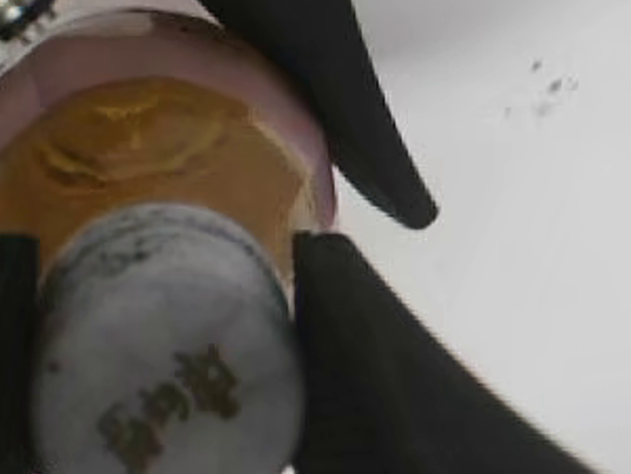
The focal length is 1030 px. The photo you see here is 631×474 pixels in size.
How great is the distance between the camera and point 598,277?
14.55 inches

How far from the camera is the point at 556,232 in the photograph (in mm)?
361

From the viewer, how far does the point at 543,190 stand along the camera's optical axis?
0.355 metres

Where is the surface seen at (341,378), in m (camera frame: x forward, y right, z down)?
(0.095, 0.002, 0.012)

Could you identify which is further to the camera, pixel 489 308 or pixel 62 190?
pixel 489 308

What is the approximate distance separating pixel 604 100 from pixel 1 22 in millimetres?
268

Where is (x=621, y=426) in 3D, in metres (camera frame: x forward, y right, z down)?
(0.390, 0.104, 0.064)

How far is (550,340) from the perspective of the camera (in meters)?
0.373

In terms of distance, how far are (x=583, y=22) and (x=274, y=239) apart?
0.231 metres

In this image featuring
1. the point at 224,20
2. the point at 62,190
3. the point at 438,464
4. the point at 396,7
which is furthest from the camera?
the point at 396,7

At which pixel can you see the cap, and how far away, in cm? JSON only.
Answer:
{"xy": [169, 369], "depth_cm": 10.0}

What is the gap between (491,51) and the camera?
336 millimetres

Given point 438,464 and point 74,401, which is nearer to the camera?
point 438,464

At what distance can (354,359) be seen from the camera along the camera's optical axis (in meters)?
0.093

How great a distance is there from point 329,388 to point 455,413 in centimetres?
1.6

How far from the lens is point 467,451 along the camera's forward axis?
3.19 inches

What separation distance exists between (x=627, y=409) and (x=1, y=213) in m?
0.301

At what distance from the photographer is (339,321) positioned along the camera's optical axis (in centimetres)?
9.9
